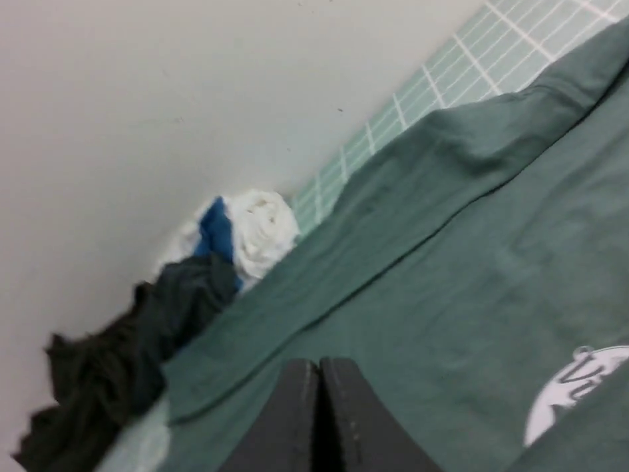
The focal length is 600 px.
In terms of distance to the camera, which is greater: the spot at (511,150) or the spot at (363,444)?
the spot at (511,150)
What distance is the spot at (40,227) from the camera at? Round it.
86 cm
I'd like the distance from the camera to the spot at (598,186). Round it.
36 cm
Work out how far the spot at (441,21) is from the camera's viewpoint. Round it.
71 cm
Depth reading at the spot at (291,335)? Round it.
57 cm
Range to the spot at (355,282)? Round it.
53 cm
